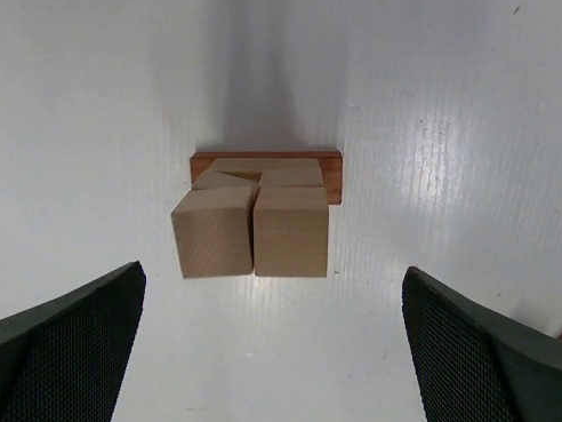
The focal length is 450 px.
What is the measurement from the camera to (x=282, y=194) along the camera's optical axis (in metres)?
0.191

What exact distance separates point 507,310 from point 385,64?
0.613 ft

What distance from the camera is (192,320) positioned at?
1.047 feet

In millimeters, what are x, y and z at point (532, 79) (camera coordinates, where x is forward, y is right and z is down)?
(249, 142, -74)

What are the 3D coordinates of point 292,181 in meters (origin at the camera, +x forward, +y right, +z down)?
(0.209, 0.006, -0.014)

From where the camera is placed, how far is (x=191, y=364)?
33.3 cm

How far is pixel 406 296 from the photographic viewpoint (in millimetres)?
144

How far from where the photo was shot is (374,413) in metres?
0.342

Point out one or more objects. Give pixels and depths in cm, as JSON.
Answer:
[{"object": "reddish-brown base block", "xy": [332, 177], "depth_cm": 26.2}]

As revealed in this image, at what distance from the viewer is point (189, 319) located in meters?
0.319

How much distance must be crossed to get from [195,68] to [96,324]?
181mm

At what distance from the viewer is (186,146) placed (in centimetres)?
27.4

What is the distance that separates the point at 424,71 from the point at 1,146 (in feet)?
0.852

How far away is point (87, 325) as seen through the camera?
10.8 centimetres

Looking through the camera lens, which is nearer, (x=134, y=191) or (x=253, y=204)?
(x=253, y=204)

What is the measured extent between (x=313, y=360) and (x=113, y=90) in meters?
0.227

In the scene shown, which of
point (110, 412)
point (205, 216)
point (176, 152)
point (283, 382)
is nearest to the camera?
point (110, 412)

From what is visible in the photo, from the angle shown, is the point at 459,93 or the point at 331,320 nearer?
the point at 459,93
